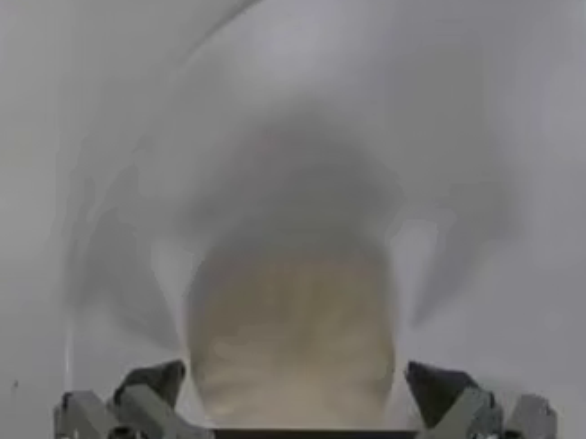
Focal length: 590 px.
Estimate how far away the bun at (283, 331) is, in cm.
25.9
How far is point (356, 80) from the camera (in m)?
0.23
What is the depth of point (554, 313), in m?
0.26
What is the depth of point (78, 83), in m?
0.24
